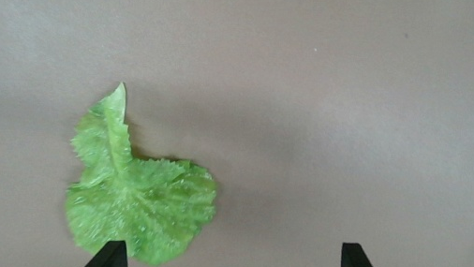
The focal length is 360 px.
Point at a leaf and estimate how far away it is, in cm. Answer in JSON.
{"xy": [151, 203], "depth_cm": 33.6}
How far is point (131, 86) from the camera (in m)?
0.326
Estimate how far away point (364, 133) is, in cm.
39.3
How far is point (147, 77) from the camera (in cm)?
32.8
